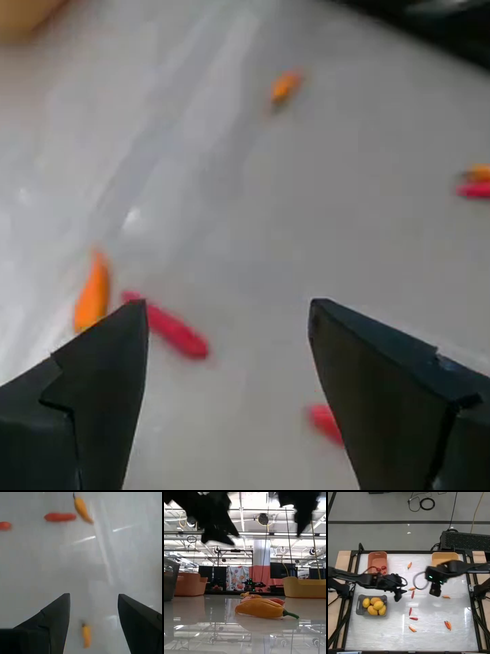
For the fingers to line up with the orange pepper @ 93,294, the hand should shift 63 mm left.
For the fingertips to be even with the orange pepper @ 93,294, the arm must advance 128 mm.
